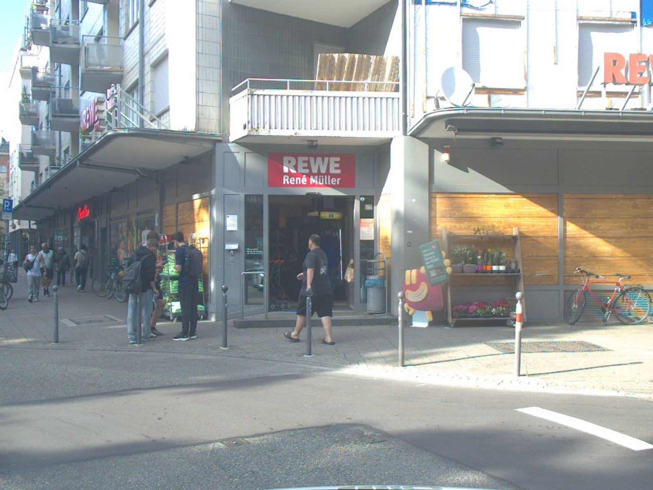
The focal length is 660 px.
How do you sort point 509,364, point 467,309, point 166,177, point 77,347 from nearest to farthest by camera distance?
point 509,364 → point 77,347 → point 467,309 → point 166,177

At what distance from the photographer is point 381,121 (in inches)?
510

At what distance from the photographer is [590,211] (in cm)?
1276

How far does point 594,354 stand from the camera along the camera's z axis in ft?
29.7

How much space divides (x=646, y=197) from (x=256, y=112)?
7946mm

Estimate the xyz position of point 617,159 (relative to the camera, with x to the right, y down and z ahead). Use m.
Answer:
(5.83, -1.64, 12.97)

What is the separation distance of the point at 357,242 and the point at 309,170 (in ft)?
5.69

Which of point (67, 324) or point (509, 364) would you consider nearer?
point (509, 364)

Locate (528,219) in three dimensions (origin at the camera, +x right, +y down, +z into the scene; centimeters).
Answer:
(399, -49, 1286)

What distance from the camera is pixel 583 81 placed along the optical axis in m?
13.2

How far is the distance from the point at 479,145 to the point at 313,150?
3.39 metres

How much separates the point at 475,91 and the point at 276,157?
4.18m

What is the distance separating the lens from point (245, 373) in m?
8.35

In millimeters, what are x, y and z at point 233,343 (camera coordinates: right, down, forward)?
(-1487, 1508, 10682)

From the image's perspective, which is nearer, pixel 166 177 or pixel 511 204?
pixel 511 204

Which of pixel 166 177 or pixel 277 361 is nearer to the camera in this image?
pixel 277 361

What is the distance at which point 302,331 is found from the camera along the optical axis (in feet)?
35.3

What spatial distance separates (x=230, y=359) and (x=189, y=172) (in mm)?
6731

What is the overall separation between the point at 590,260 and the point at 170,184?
9.90m

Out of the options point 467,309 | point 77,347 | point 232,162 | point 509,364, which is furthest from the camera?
point 232,162

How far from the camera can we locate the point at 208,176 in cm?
1399

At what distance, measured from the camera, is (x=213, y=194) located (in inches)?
544

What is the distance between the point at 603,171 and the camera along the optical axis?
13.0 m
